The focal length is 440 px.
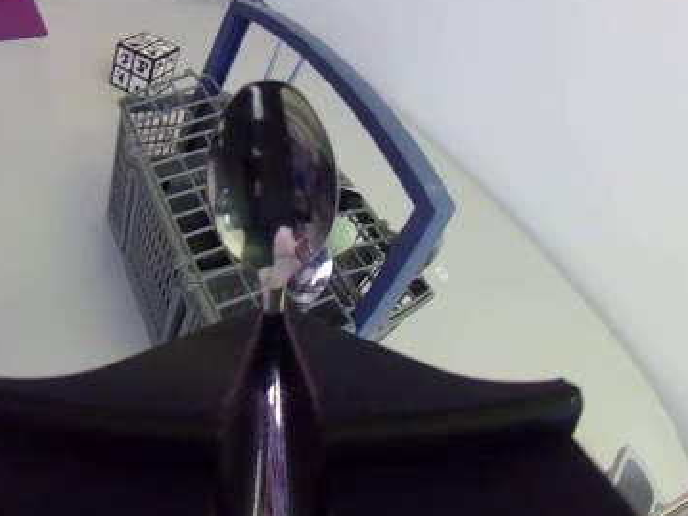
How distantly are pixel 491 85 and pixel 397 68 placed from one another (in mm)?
192

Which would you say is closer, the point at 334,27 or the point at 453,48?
the point at 453,48

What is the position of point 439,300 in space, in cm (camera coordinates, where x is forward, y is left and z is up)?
(47.8, -10.7, -4.8)

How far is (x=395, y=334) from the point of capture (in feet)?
1.360

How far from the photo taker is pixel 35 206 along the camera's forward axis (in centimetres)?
30.6

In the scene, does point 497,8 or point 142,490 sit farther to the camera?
point 497,8

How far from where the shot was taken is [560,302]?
1.984 feet

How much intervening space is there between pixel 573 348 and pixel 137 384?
0.617 metres

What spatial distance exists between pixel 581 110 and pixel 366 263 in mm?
532

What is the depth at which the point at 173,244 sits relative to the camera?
21.0 centimetres

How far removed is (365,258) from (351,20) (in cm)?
69.8

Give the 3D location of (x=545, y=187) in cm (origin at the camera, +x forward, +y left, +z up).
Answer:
(66.7, -33.9, 10.7)

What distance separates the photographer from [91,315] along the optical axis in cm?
28.0

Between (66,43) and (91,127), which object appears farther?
(66,43)

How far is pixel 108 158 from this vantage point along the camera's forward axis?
384mm

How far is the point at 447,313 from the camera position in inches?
18.48

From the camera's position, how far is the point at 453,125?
736 mm

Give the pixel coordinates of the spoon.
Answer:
(280,167)
